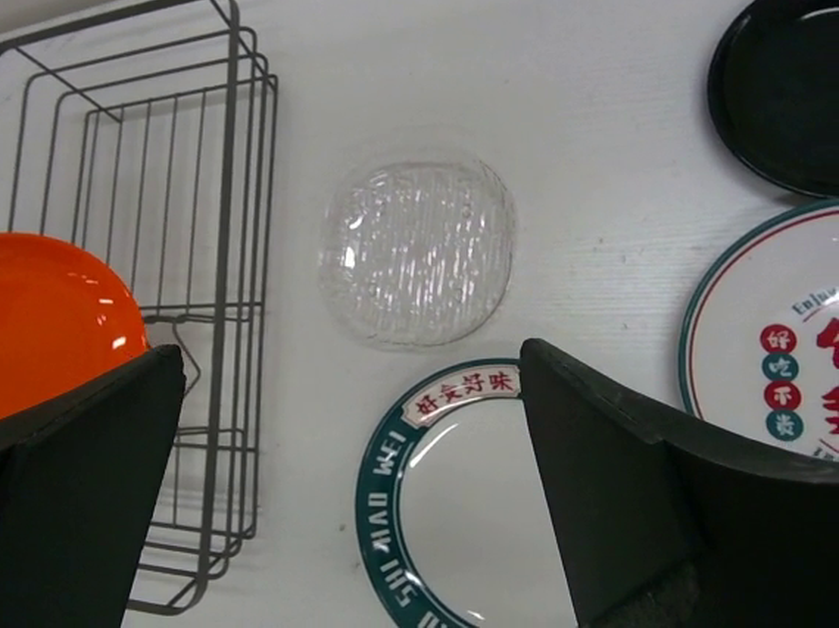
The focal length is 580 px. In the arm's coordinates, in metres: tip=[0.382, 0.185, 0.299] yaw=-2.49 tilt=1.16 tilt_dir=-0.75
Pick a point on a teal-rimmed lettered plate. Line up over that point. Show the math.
Teal-rimmed lettered plate: pixel (458, 543)
Where the gripper would land: (506, 398)
Gap right in the image ≈ -0.039 m
Gap up in the image ≈ -0.094 m
Image right, in the arm's axes = (cos(yaw), sin(yaw)) = (cos(-2.49), sin(-2.49)) = (-0.795, -0.606)
Image up, in the arm's axes = (-sin(yaw), cos(yaw)) = (0.606, -0.795)
Move = gap right × image right + gap up × image up = -0.039 × (-0.795, -0.606) + (-0.094) × (0.606, -0.795) = (-0.026, 0.098) m
Target = tip + move = (0.382, 0.185) + (-0.026, 0.098) = (0.356, 0.283) m
Length of the move = √((-0.026)² + 0.098²) = 0.101 m
Lined up to begin with (within 0.02 m)? 0.101 ≥ 0.02, so no
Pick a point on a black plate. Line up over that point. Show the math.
Black plate: pixel (774, 62)
Where the gripper would land: (506, 398)
Gap right in the image ≈ 0.182 m
Gap up in the image ≈ 0.199 m
Image right, in the arm's axes = (cos(yaw), sin(yaw)) = (cos(-2.49), sin(-2.49)) = (-0.795, -0.606)
Image up, in the arm's axes = (-sin(yaw), cos(yaw)) = (0.606, -0.795)
Move = gap right × image right + gap up × image up = 0.182 × (-0.795, -0.606) + 0.199 × (0.606, -0.795) = (-0.024, -0.268) m
Target = tip + move = (0.382, 0.185) + (-0.024, -0.268) = (0.358, -0.083) m
Length of the move = √((-0.024)² + (-0.268)²) = 0.269 m
Lined up to begin with (within 0.02 m)? 0.269 ≥ 0.02, so no
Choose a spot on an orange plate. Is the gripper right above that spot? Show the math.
Orange plate: pixel (16, 318)
Where the gripper would land: (506, 398)
Gap right in the image ≈ -0.253 m
Gap up in the image ≈ 0.046 m
Image right, in the arm's axes = (cos(yaw), sin(yaw)) = (cos(-2.49), sin(-2.49)) = (-0.795, -0.606)
Image up, in the arm's axes = (-sin(yaw), cos(yaw)) = (0.606, -0.795)
Move = gap right × image right + gap up × image up = -0.253 × (-0.795, -0.606) + 0.046 × (0.606, -0.795) = (0.229, 0.117) m
Target = tip + move = (0.382, 0.185) + (0.229, 0.117) = (0.611, 0.302) m
Length of the move = √(0.229² + 0.117²) = 0.257 m
Lined up (within 0.02 m)? 0.257 ≥ 0.02, so no
